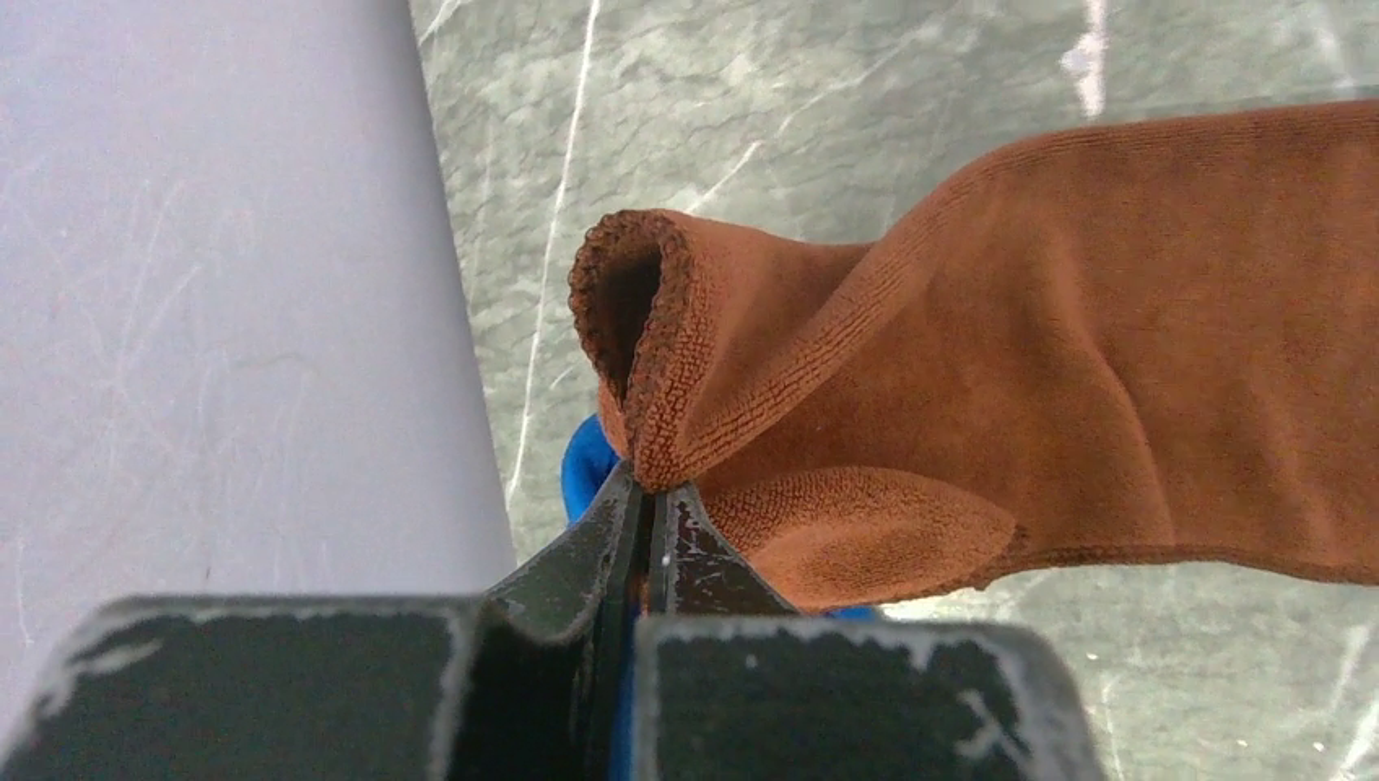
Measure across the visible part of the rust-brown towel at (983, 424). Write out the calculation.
Physical span ≈ 15.5 cm
Endpoints: (972, 163), (991, 581)
Span in the image = √((991 − 972)² + (581 − 163)²) = 418 px
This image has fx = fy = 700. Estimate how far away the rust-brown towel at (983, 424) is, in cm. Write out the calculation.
Distance from the camera = focal length × physical span ÷ span in the image = 700 × 15.5 ÷ 418 = 26.0 cm
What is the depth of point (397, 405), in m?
0.344
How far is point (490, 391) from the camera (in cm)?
36.2
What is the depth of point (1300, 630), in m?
0.251
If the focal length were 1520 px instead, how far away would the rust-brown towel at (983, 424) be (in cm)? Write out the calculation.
Distance from the camera = focal length × physical span ÷ span in the image = 1520 × 15.5 ÷ 418 = 56.4 cm
